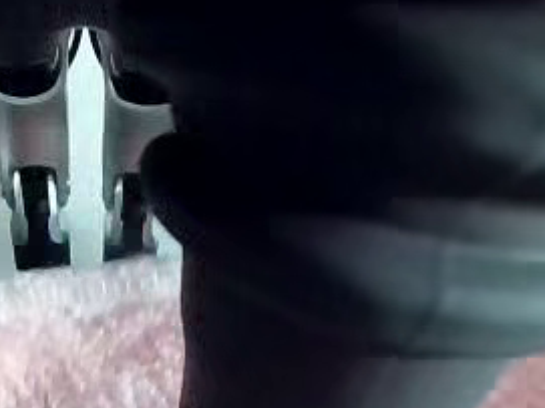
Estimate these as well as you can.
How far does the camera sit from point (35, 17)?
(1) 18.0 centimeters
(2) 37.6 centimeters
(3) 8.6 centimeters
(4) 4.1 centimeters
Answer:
3
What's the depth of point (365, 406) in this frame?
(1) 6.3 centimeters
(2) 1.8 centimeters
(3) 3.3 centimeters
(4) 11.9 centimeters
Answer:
1
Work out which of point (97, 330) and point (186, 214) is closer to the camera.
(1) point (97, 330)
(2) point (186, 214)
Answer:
2
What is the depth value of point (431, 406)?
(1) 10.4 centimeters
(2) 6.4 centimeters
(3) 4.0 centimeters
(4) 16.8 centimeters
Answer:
2
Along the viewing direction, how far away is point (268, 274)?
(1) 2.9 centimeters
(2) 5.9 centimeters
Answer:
2
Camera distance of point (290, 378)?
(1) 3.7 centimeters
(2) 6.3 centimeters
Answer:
2
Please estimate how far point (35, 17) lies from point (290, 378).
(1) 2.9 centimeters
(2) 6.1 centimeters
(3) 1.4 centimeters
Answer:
2
